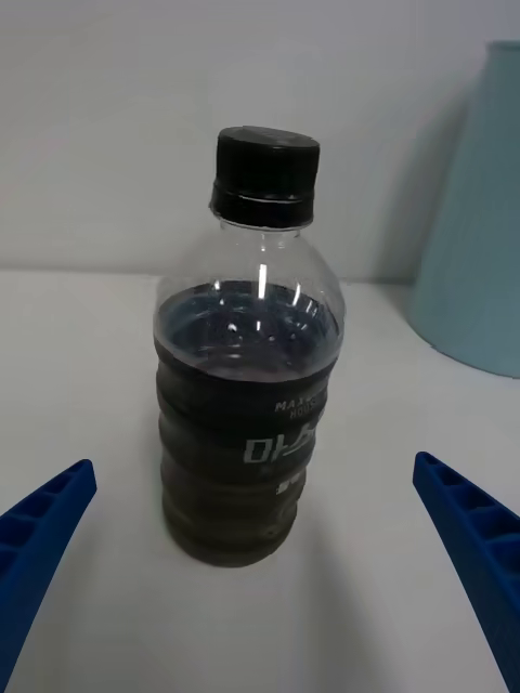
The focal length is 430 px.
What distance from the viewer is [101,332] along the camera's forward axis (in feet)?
1.163

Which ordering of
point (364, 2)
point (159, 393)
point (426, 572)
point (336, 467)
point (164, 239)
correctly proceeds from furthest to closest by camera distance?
point (164, 239) → point (364, 2) → point (336, 467) → point (426, 572) → point (159, 393)

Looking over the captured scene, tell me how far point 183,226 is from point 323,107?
0.168m

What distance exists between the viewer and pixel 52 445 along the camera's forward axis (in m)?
0.251

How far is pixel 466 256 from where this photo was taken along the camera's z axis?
1.097 feet

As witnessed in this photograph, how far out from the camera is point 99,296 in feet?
1.330

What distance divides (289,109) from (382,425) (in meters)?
0.280

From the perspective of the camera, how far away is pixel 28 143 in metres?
0.370

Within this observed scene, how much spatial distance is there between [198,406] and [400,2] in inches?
14.70

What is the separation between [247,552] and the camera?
0.628 ft

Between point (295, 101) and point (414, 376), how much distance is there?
10.11 inches

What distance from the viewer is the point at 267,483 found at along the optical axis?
16.3 centimetres

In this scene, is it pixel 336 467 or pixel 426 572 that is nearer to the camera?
pixel 426 572

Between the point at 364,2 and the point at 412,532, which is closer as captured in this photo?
the point at 412,532

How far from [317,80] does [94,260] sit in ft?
0.886

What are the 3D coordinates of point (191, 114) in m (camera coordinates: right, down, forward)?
(-0.058, -0.204, 0.367)

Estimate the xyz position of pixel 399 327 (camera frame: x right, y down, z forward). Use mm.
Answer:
(135, -20, 407)

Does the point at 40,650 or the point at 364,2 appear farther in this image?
the point at 364,2

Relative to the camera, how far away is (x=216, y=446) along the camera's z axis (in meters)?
0.148

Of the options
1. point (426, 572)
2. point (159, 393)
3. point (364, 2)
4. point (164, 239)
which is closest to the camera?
point (159, 393)

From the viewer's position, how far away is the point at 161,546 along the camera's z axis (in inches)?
7.97

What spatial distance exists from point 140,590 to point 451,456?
20.0 centimetres

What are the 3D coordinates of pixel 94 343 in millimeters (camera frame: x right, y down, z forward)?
(-131, -4, 341)
